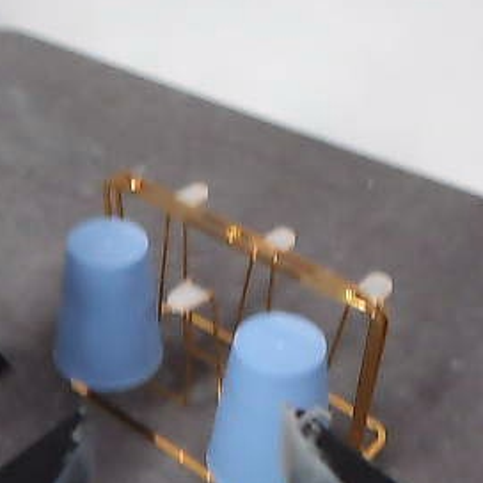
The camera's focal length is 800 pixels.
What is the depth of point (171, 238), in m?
0.788
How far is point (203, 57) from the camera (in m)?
0.996
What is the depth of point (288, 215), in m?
0.825
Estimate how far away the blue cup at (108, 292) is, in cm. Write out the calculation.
True size ≈ 12.3 cm
Edge pixels: (108, 217), (108, 391)
Size in the image = 391 − 217 = 174 px
Depth = focal length × true size / size in the image = 800 × 12.3 / 174 = 56.6 cm
